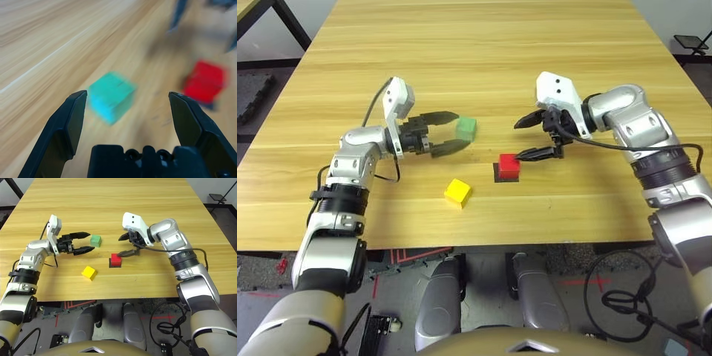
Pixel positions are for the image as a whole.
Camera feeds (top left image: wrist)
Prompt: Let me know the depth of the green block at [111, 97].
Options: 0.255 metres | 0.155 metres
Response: 0.155 metres

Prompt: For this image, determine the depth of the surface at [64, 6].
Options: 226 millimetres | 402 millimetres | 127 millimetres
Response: 402 millimetres

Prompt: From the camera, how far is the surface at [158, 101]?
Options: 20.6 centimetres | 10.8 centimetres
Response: 20.6 centimetres

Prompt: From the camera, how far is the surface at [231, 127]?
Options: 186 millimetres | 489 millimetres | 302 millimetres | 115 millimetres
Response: 186 millimetres

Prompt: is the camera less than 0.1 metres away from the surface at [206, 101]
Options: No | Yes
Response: No

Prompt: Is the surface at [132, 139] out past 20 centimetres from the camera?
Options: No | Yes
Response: No

